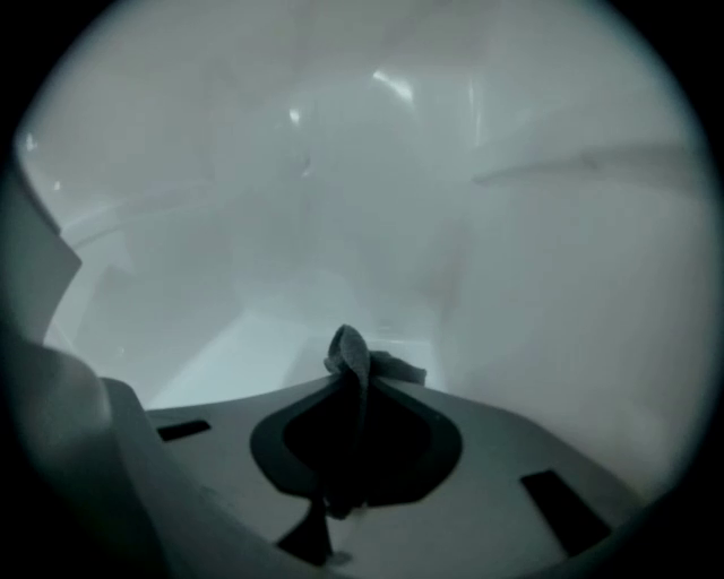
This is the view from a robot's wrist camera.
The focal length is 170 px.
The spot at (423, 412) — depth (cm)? 5.7 cm
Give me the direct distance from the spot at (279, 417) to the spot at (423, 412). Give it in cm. 5.4 cm
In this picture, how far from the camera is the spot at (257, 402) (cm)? 5.6 cm
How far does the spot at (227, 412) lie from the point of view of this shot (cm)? 4.3 cm
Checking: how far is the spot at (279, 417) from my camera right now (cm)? 4.9 cm
